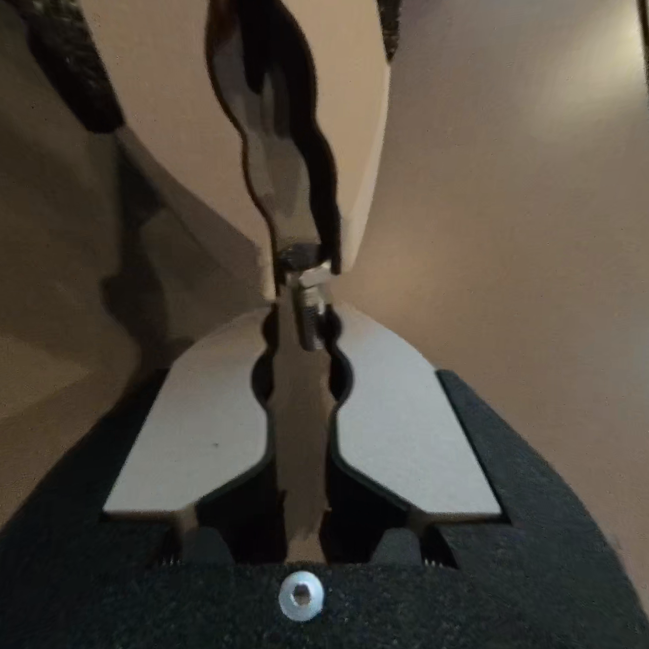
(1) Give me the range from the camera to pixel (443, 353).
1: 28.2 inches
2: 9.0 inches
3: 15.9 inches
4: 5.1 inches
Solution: 2: 9.0 inches
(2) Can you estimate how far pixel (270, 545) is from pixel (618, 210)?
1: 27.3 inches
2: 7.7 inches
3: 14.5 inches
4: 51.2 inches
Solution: 3: 14.5 inches
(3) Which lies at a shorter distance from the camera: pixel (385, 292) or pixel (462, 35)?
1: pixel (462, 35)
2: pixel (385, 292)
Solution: 2: pixel (385, 292)
